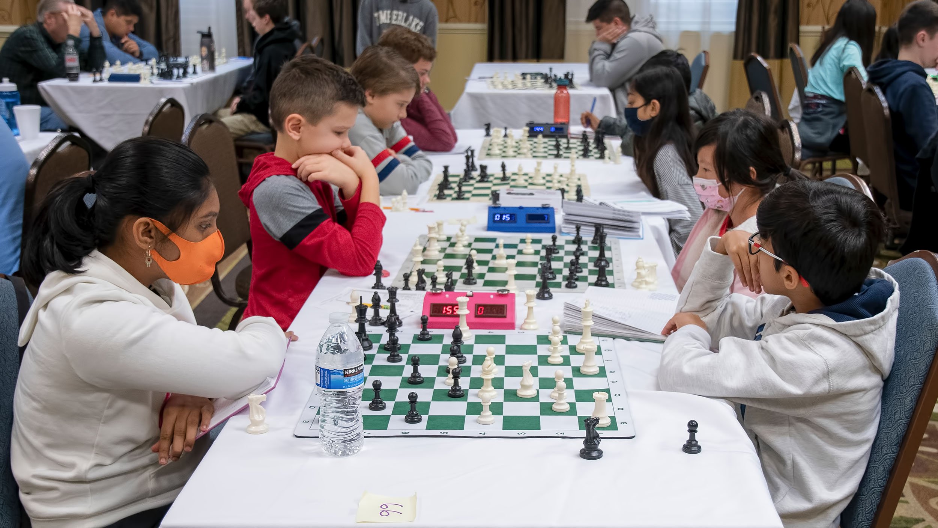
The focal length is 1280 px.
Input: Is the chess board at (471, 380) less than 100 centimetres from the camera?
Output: No.
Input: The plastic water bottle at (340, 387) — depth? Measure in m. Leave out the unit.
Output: 1.855
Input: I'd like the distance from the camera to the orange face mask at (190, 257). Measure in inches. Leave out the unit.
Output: 81.3
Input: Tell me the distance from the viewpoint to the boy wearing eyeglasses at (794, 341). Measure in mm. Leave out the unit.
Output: 1951
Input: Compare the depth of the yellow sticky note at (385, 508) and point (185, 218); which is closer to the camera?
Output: yellow sticky note at (385, 508)
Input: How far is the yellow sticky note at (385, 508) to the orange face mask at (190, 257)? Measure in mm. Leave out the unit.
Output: 584
